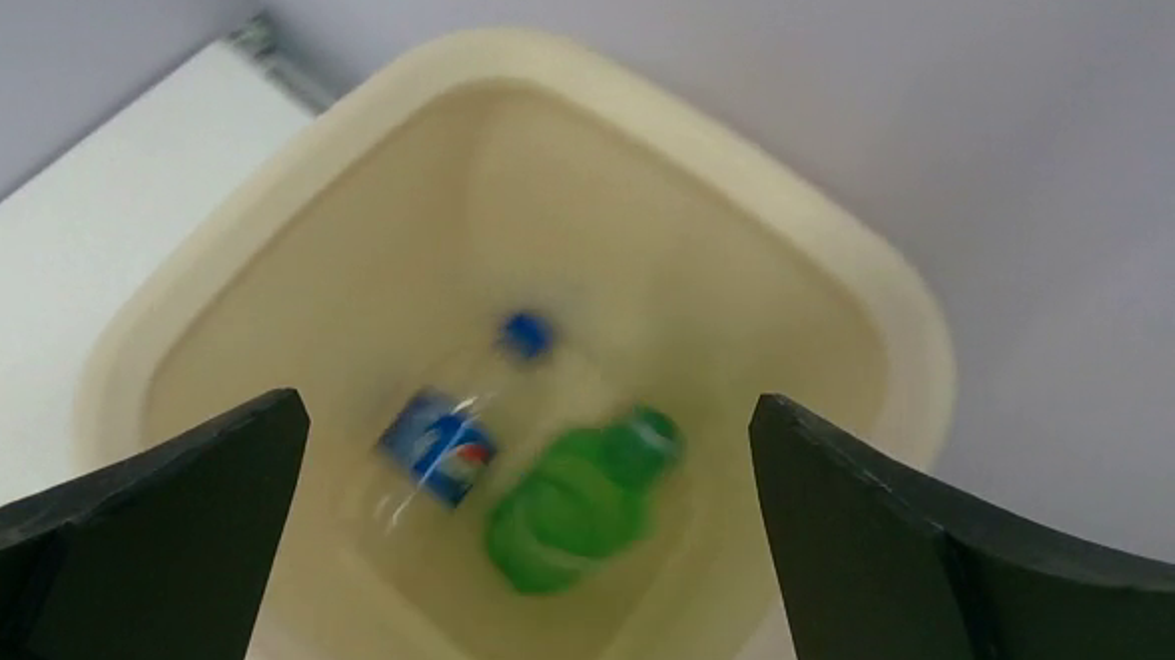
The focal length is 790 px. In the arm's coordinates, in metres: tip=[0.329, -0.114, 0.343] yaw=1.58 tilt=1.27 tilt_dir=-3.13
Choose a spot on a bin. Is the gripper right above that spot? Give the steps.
Bin: pixel (497, 58)
Spot straight below the gripper: (554, 559)
Offset right in the image ≈ -0.015 m
Offset up in the image ≈ 0.138 m
Image right, in the arm's axes = (cos(yaw), sin(yaw)) = (cos(1.58), sin(1.58)) = (-0.009, 1.000)
Image up, in the arm's axes = (-sin(yaw), cos(yaw)) = (-1.000, -0.009)
Move = offset right × image right + offset up × image up = -0.015 × (-0.009, 1.000) + 0.138 × (-1.000, -0.009) = (-0.138, -0.016) m
Goal = tip + move = (0.329, -0.114) + (-0.138, -0.016) = (0.191, -0.130) m
Distance to move = √((-0.138)² + (-0.016)²) = 0.139 m
Lined up (within 0.02 m)? 0.139 ≥ 0.02, so no
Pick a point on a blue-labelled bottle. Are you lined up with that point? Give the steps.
Blue-labelled bottle: pixel (441, 441)
Spot straight below the gripper: (554, 559)
Offset right in the image ≈ -0.061 m
Offset up in the image ≈ 0.062 m
Image right, in the arm's axes = (cos(yaw), sin(yaw)) = (cos(1.58), sin(1.58)) = (-0.009, 1.000)
Image up, in the arm's axes = (-sin(yaw), cos(yaw)) = (-1.000, -0.009)
Move = offset right × image right + offset up × image up = -0.061 × (-0.009, 1.000) + 0.062 × (-1.000, -0.009) = (-0.061, -0.062) m
Goal = tip + move = (0.329, -0.114) + (-0.061, -0.062) = (0.268, -0.176) m
Distance to move = √((-0.061)² + (-0.062)²) = 0.087 m
Lined up (within 0.02 m)? 0.087 ≥ 0.02, so no
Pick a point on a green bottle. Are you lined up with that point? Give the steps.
Green bottle: pixel (577, 507)
Spot straight below the gripper: (554, 559)
Offset right in the image ≈ 0.012 m
Offset up in the image ≈ 0.025 m
Image right, in the arm's axes = (cos(yaw), sin(yaw)) = (cos(1.58), sin(1.58)) = (-0.009, 1.000)
Image up, in the arm's axes = (-sin(yaw), cos(yaw)) = (-1.000, -0.009)
Move = offset right × image right + offset up × image up = 0.012 × (-0.009, 1.000) + 0.025 × (-1.000, -0.009) = (-0.025, 0.012) m
Goal = tip + move = (0.329, -0.114) + (-0.025, 0.012) = (0.304, -0.102) m
Distance to move = √((-0.025)² + 0.012²) = 0.028 m
Lined up (within 0.02 m)? 0.028 ≥ 0.02, so no
